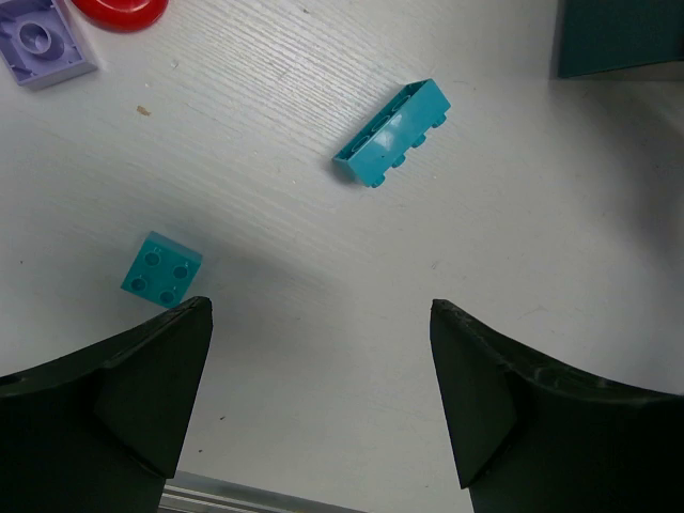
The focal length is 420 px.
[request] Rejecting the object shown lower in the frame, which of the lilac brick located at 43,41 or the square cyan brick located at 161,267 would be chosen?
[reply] The lilac brick.
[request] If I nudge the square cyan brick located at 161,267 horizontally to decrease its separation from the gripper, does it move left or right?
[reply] Right.
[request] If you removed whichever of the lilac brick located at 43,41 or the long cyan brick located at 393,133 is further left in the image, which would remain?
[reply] The long cyan brick.
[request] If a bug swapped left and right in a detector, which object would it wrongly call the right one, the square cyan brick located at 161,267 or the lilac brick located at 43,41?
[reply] The lilac brick.
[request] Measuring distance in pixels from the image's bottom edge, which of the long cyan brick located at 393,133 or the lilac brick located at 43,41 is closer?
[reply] The long cyan brick.
